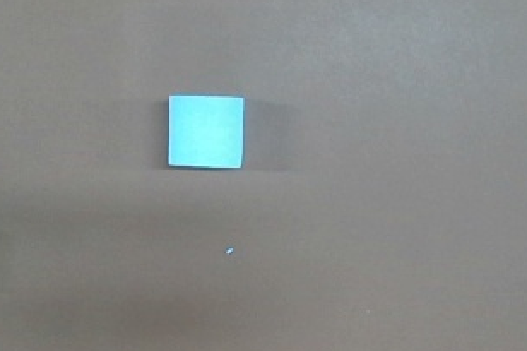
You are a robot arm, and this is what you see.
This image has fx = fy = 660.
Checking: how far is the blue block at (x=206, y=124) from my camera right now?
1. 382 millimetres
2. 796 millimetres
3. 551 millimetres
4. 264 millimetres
3.
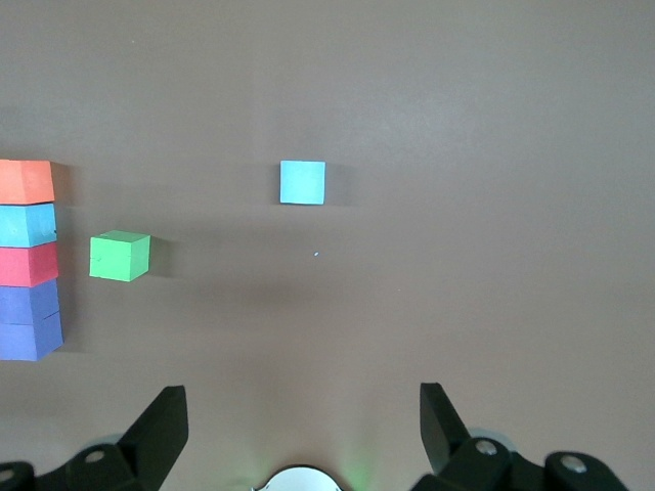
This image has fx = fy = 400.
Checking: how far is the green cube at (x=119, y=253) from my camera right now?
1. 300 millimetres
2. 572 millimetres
2.
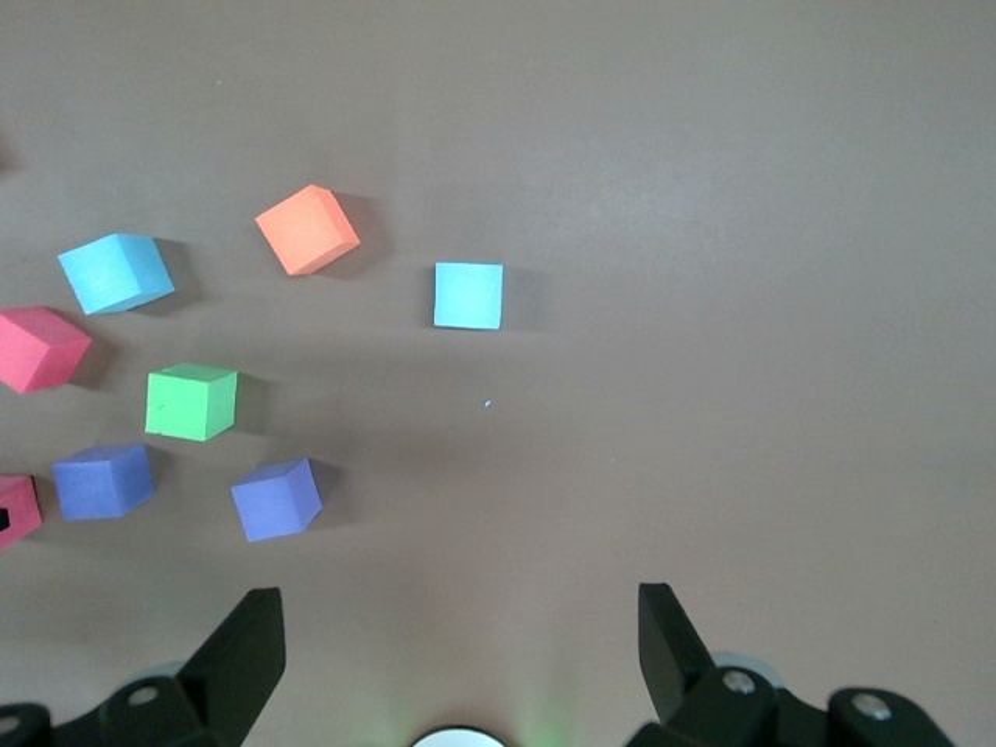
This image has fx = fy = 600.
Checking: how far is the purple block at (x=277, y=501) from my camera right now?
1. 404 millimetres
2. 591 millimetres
2.
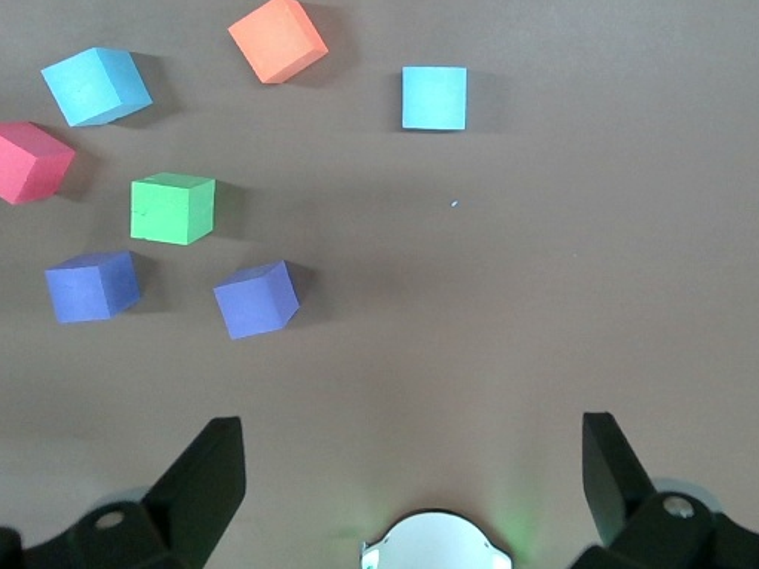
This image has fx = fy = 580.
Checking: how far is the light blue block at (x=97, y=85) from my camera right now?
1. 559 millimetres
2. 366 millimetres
1.
